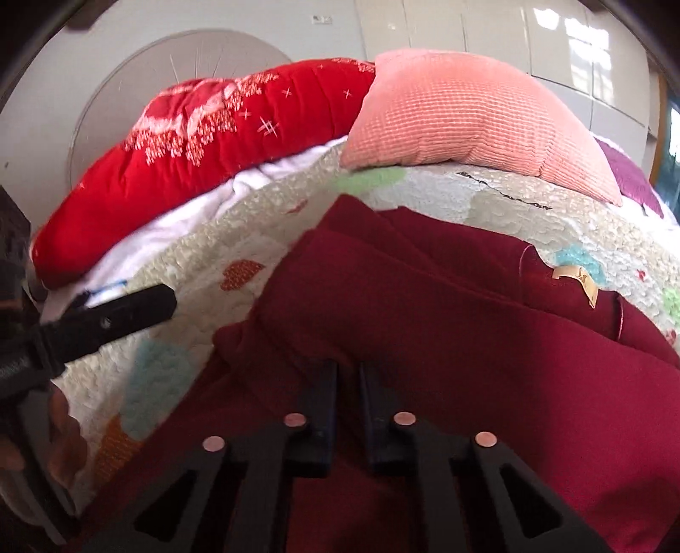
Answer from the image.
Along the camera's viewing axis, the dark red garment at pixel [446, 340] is 118 millimetres out.
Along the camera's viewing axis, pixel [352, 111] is 428 millimetres out.
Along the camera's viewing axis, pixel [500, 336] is 113 millimetres out.
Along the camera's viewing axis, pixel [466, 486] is 54 millimetres out.
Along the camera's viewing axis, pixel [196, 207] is 368 millimetres out.
